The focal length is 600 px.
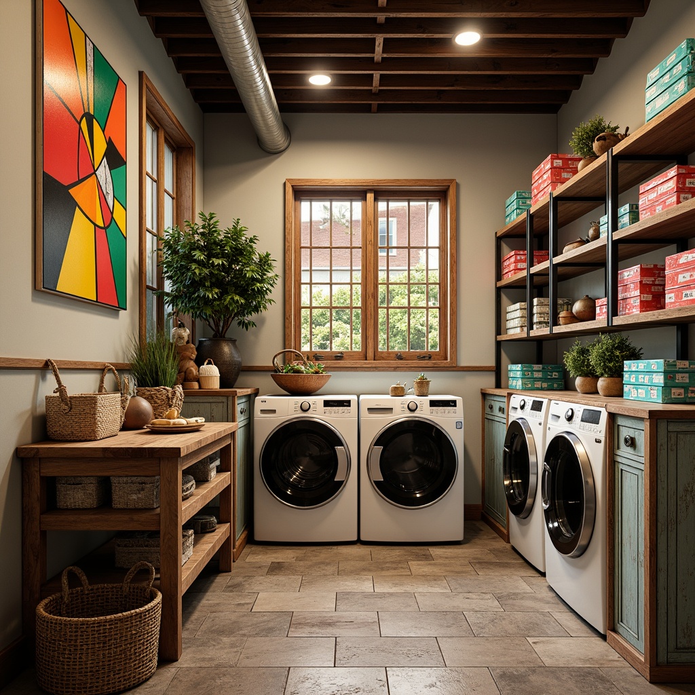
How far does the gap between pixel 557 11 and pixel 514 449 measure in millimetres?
2298

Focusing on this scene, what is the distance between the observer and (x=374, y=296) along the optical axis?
4410mm

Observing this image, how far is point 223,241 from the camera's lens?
3520 millimetres

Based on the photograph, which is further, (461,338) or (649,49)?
(461,338)

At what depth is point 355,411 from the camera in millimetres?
3615

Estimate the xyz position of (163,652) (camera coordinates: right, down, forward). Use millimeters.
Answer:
(-639, 1062, 2105)

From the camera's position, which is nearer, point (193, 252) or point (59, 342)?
point (59, 342)

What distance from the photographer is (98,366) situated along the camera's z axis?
251cm

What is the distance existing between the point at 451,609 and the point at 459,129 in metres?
3.22

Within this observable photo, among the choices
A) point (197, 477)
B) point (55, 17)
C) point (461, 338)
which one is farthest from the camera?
point (461, 338)

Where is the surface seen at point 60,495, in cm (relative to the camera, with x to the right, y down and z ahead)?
(-99, 51, 208)

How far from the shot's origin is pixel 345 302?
4.42 metres

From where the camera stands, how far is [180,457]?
6.75 ft

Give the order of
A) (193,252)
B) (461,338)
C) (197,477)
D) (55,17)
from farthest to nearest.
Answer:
(461,338)
(193,252)
(197,477)
(55,17)

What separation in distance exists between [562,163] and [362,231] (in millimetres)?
1542

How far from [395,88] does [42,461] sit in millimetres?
3140

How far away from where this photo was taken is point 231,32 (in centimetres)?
275

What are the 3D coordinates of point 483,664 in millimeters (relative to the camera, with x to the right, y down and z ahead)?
(472, 1102, 2100)

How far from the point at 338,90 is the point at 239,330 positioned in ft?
5.82

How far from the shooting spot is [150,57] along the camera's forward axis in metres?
3.23

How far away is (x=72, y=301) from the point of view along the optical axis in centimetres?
235

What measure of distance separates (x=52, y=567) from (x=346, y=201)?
309cm

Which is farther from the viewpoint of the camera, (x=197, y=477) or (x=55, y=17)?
(x=197, y=477)
